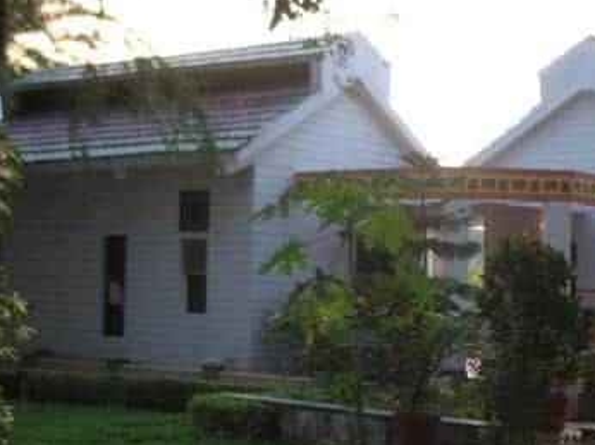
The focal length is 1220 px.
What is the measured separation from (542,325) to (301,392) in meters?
4.89

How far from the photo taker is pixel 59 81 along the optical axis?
11886mm

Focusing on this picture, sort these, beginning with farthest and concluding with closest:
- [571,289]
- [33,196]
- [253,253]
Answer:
[33,196]
[253,253]
[571,289]

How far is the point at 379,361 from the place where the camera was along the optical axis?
11982 mm

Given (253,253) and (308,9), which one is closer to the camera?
(308,9)

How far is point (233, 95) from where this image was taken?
25.0 m

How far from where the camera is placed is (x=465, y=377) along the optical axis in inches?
642

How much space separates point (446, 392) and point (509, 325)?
7.50 feet

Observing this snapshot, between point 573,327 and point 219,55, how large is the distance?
1318 cm

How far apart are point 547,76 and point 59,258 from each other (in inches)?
431

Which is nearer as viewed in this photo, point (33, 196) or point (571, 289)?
point (571, 289)

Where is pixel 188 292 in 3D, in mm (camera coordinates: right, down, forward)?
(-2081, 1359, 23619)

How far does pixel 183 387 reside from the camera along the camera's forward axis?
1974 cm

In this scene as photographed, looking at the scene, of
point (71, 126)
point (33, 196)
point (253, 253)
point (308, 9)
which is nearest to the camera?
point (71, 126)

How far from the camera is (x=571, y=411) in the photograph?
18.0 m

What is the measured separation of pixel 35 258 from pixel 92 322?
214 cm

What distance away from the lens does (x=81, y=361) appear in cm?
2472

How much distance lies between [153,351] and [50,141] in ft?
15.8

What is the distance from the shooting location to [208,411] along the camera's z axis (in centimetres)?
1636

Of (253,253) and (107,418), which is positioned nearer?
(107,418)

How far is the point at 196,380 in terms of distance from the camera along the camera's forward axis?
19.9 meters

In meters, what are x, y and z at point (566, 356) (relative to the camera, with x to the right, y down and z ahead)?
(3.04, 1.52, 13.56)

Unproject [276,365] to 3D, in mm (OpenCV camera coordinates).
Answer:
(-383, 2598, 22205)
